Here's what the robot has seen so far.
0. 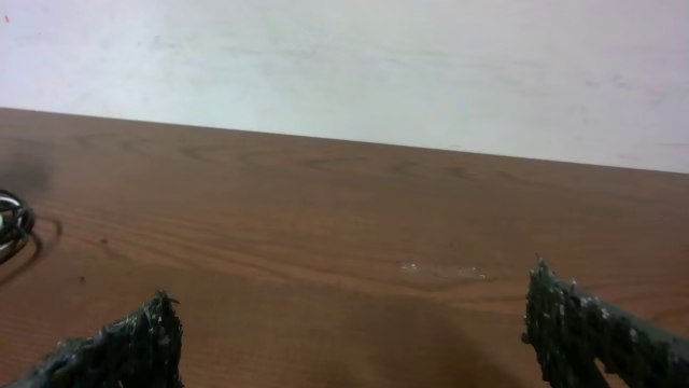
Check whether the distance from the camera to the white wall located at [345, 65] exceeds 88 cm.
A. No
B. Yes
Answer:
A.
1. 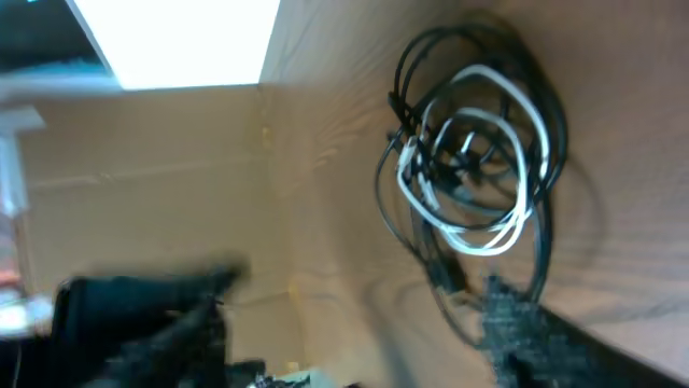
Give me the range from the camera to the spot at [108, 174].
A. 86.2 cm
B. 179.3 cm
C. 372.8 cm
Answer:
A.
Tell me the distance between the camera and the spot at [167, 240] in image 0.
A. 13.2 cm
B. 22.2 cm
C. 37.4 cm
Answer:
C.
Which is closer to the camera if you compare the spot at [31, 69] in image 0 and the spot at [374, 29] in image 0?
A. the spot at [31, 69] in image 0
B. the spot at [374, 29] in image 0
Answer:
B.
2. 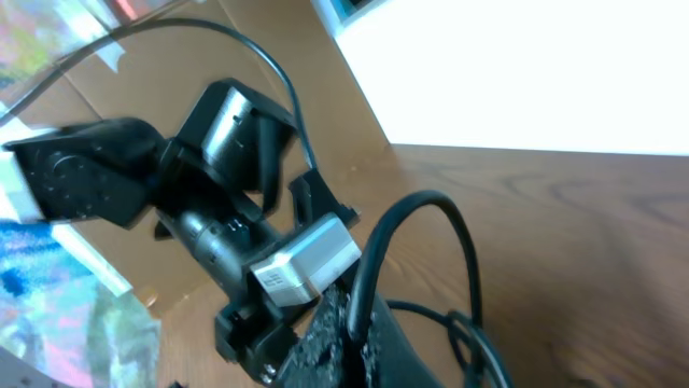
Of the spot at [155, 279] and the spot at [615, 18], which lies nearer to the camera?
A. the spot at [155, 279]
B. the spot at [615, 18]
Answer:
B.
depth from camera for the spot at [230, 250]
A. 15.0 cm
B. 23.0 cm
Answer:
B.
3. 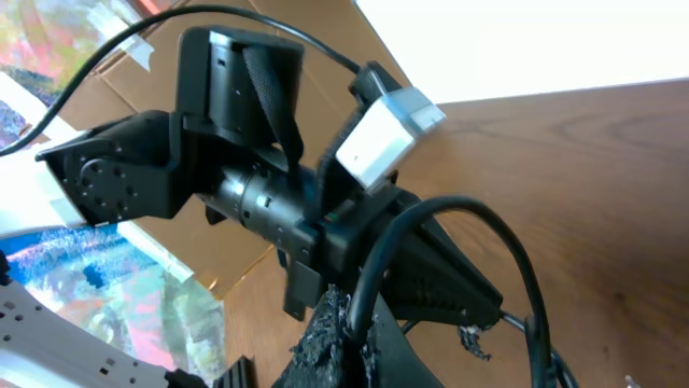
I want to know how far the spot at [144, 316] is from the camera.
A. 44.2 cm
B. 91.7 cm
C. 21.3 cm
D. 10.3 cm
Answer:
B.
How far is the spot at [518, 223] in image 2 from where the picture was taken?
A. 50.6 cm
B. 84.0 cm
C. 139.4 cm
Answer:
A.
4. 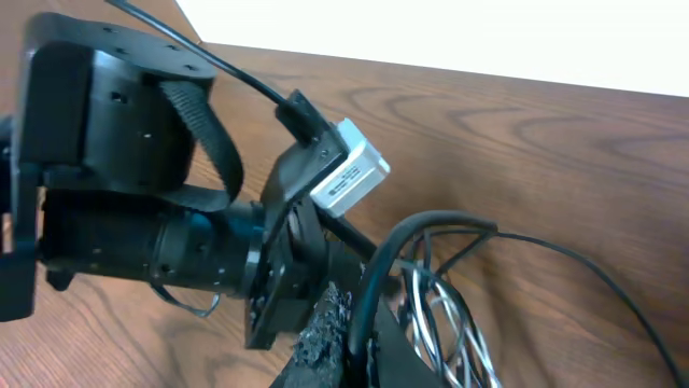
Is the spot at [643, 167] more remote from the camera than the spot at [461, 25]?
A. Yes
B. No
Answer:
B.
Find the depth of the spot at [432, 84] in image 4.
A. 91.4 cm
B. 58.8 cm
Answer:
B.
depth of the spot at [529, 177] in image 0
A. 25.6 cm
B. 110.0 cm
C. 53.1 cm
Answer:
C.
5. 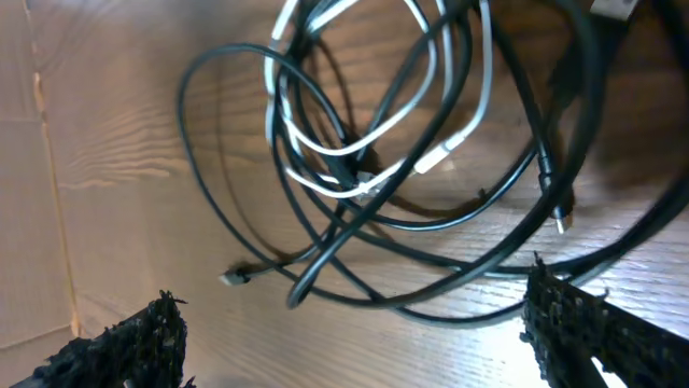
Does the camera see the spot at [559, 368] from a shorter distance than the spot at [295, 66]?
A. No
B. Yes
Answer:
B.
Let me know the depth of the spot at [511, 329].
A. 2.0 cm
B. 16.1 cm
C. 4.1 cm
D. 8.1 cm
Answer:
B.
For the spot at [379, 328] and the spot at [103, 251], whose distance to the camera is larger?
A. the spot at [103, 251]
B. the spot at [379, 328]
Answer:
A.
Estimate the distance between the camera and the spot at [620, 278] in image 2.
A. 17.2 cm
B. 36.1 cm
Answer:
B.
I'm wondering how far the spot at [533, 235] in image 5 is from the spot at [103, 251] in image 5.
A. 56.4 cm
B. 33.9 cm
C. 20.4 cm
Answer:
A.
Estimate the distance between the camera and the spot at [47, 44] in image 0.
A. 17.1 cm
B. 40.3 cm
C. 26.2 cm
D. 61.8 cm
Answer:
D.
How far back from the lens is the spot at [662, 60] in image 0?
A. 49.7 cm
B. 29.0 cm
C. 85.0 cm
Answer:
A.
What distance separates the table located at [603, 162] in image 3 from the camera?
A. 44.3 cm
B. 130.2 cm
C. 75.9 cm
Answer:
A.
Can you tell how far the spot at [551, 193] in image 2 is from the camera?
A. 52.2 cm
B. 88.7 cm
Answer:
A.
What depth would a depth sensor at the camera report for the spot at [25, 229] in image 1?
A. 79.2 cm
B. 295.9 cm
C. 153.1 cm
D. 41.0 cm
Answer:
A.
